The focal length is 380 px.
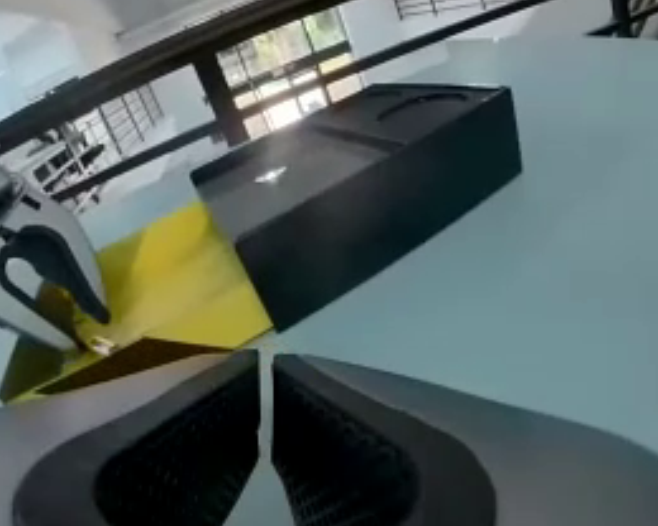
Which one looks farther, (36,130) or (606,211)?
(36,130)

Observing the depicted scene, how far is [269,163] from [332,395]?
0.976 feet

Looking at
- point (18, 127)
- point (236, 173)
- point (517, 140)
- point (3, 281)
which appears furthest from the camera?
point (18, 127)

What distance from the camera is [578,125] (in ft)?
1.145

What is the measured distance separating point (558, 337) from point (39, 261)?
0.348 meters

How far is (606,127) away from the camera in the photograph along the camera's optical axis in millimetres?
326

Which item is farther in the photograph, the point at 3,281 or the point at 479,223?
the point at 479,223

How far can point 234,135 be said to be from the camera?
32.17 inches

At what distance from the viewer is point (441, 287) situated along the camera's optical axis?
0.853 feet

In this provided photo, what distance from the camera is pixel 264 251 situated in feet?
0.796

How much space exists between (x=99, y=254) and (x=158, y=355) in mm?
206

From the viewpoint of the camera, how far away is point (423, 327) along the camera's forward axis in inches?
9.41

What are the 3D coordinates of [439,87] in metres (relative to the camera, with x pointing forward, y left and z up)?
(0.341, -0.111, 0.164)

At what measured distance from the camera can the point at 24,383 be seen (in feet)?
0.773

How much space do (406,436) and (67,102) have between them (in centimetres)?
91.9

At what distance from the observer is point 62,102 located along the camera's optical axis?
0.669 metres

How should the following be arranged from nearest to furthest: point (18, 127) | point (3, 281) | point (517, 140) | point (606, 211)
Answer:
point (3, 281)
point (606, 211)
point (517, 140)
point (18, 127)

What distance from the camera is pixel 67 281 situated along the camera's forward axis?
0.259m

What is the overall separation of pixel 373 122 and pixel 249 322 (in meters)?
0.202

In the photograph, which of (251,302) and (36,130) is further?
(36,130)

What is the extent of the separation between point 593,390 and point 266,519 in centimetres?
15.9

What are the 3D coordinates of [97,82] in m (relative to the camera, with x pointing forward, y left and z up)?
(0.673, 0.504, 0.378)

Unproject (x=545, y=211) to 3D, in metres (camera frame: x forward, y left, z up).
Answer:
(0.276, -0.163, 0.033)
